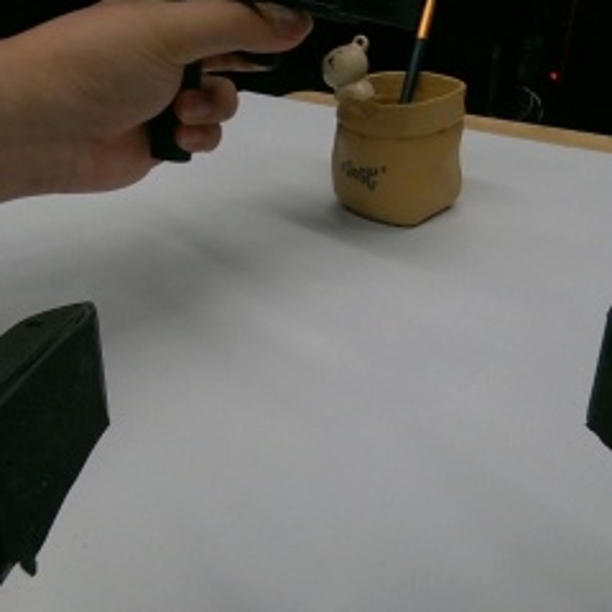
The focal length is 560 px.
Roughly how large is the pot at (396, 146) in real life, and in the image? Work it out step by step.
Physical size ~ 10.1 cm
Opposite edges: (392, 225), (403, 75)
Size in pixels = sqrt((403 - 392)**2 + (225 - 75)**2) = 150 px
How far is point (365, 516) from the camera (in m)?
0.185
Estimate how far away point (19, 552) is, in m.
0.069
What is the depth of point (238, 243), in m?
0.354
